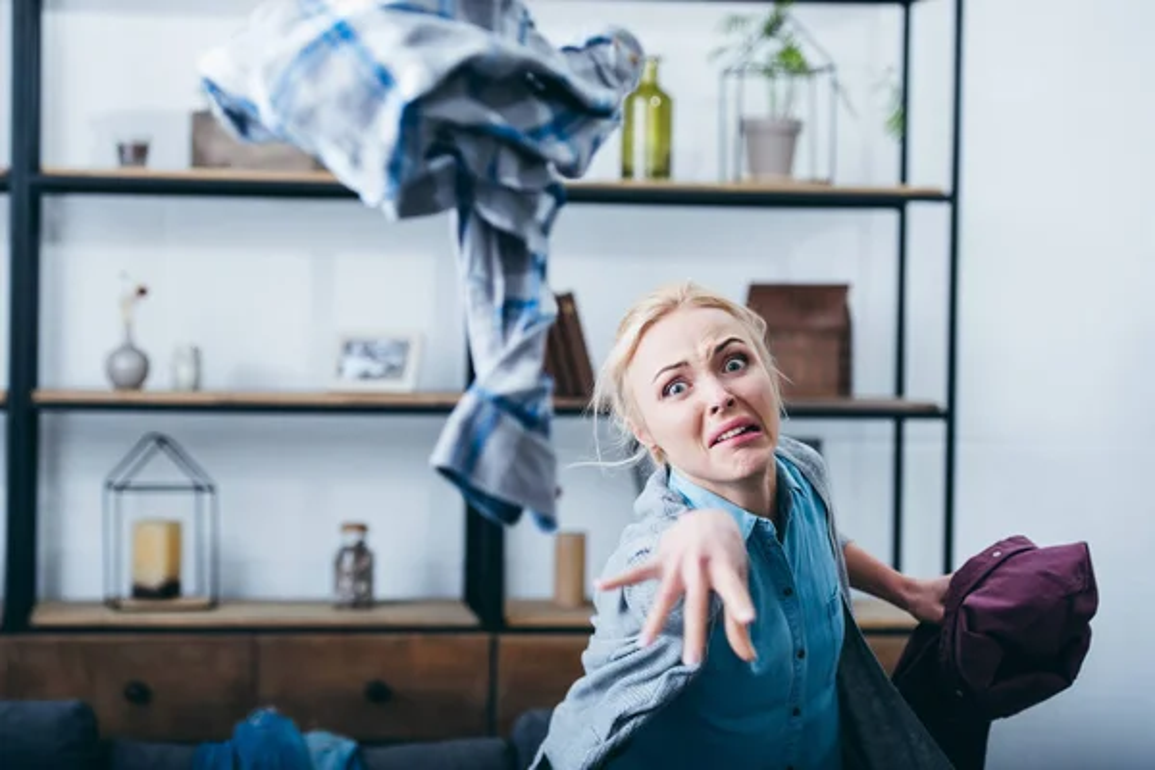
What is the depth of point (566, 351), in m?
3.607
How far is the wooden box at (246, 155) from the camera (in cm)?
359.0
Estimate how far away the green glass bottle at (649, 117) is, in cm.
366.4
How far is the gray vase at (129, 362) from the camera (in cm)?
360.9
